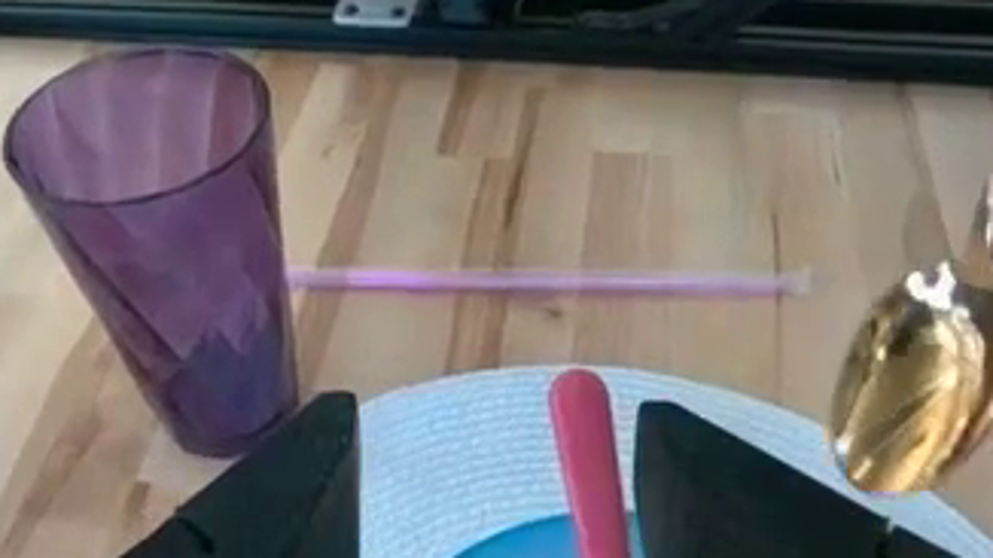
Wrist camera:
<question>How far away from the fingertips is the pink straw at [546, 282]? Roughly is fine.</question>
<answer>Estimated at 15 inches.</answer>
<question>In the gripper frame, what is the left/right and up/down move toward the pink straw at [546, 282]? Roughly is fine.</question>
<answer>The gripper should go 2 inches right and 5 inches down.</answer>
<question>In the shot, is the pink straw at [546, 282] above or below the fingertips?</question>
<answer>The pink straw at [546, 282] appears above the fingertips in the shot.</answer>
